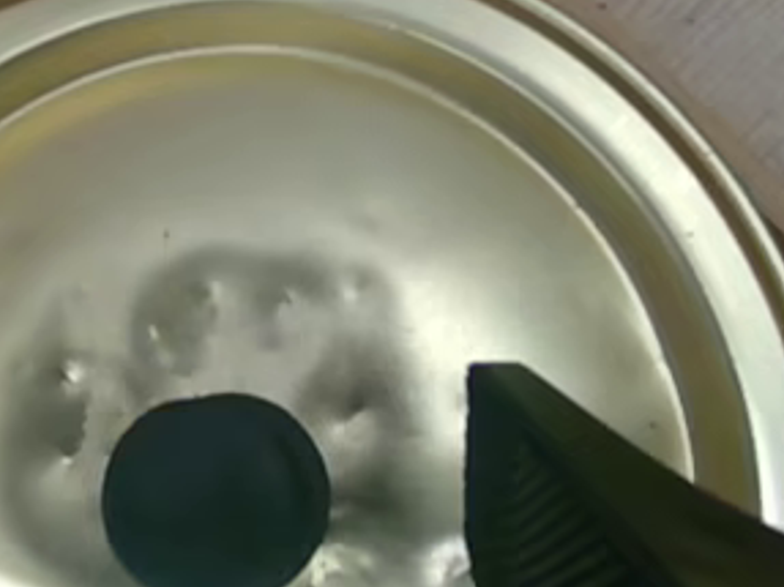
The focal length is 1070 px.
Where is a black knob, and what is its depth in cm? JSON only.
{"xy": [217, 495], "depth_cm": 12.9}
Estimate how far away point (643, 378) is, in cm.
15.1
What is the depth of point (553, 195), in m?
0.158
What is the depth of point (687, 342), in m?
0.152
